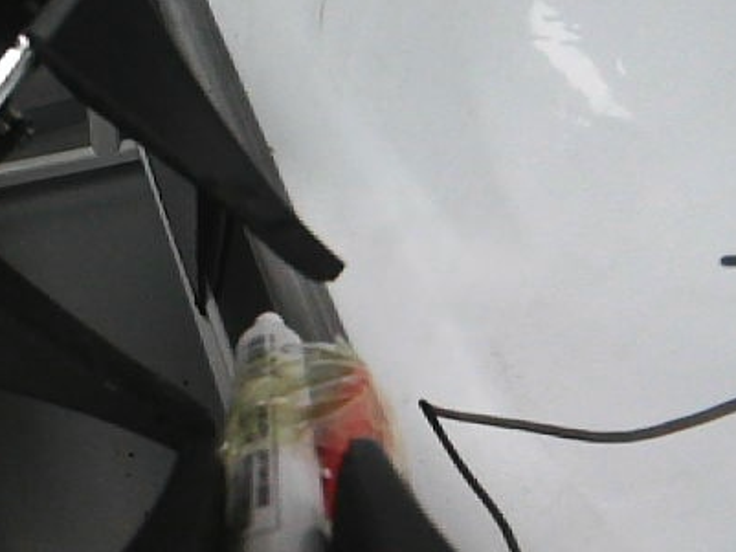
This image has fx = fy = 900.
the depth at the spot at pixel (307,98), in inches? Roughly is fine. approx. 12 in
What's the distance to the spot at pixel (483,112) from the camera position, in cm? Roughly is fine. approx. 26 cm
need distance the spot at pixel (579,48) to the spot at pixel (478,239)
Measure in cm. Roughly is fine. approx. 6 cm
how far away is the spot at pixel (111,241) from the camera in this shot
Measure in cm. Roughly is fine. approx. 129 cm
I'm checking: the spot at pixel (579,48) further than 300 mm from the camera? no
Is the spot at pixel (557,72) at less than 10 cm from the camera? no
